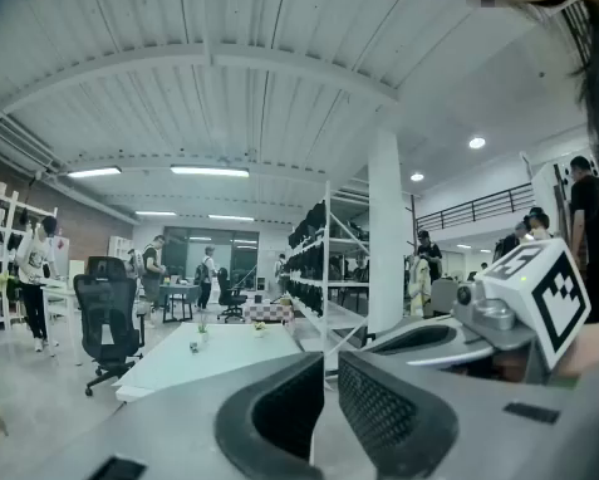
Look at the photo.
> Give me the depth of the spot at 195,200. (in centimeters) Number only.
484.4
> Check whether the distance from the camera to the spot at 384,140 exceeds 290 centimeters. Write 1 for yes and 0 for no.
0
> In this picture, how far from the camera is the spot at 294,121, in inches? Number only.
86.1
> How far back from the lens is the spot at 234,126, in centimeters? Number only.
228.7
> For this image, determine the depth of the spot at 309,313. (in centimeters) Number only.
216.2
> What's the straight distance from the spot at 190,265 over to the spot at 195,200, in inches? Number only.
68.4
